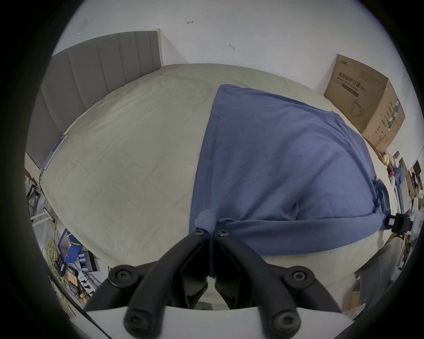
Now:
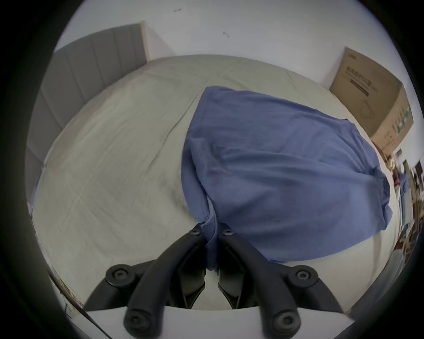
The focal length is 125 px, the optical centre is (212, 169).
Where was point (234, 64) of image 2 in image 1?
[239, 72]
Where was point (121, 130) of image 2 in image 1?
[157, 104]
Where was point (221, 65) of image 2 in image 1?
[228, 72]
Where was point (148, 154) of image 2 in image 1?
[185, 115]
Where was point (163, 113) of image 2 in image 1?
[191, 96]
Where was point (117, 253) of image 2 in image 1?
[155, 172]
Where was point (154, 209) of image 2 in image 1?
[194, 140]
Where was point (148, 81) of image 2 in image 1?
[170, 79]
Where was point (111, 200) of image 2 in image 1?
[153, 139]
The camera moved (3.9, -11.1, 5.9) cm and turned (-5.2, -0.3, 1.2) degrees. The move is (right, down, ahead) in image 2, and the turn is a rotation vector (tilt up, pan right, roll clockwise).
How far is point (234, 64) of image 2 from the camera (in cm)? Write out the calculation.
In image 1: (239, 72)
Lens distortion: too large to triangulate
Depth by eye ≈ 46.2 cm
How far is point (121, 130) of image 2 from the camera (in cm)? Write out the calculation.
In image 1: (157, 104)
Lens distortion: too large to triangulate
Depth by eye ≈ 20.3 cm
